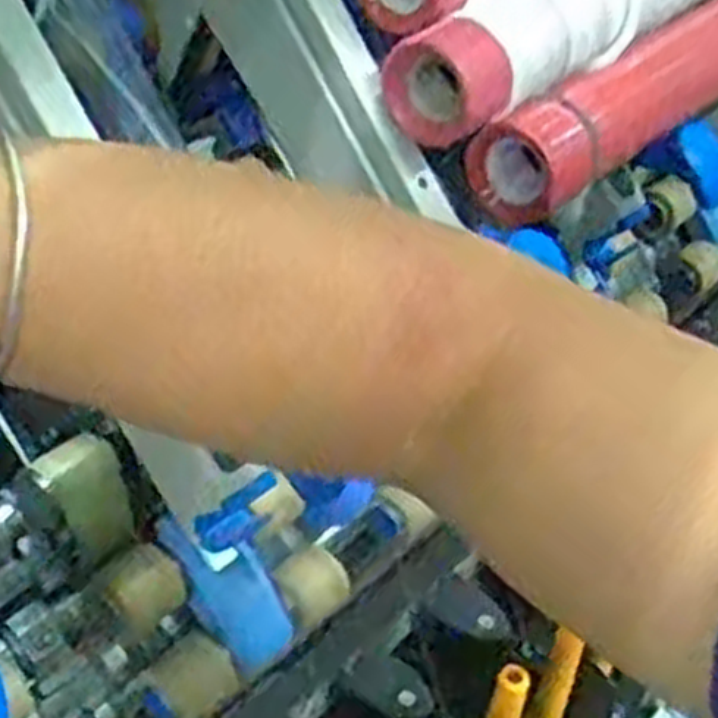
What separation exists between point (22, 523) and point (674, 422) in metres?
0.266

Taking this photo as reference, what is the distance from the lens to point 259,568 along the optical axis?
47.2 cm

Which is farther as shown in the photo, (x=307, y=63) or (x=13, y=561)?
(x=307, y=63)

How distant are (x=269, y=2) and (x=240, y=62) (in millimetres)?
35

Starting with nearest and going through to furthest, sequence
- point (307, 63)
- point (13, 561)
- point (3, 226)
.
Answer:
point (3, 226) → point (13, 561) → point (307, 63)

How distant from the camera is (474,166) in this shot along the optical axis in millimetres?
505

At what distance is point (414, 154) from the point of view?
49.2 centimetres

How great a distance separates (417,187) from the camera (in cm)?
49.7

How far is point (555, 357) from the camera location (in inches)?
11.44

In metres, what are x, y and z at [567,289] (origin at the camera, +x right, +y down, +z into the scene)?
(0.055, -0.018, 0.313)

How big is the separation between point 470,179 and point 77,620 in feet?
0.800

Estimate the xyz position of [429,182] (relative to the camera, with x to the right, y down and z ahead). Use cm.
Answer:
(2.9, -7.3, 49.6)

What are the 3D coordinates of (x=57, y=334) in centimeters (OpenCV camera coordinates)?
(-7.4, -0.6, 28.6)

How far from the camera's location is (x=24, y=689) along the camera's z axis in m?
0.427

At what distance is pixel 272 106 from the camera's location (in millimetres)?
520

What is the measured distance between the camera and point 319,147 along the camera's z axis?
510mm

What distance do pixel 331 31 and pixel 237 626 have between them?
0.242 metres

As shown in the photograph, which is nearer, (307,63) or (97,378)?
(97,378)

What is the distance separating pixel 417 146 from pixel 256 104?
8.1 centimetres

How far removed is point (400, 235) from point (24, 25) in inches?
7.07

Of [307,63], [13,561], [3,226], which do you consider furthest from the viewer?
[307,63]

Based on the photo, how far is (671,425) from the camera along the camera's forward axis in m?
0.281

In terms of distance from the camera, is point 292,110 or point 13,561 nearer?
point 13,561
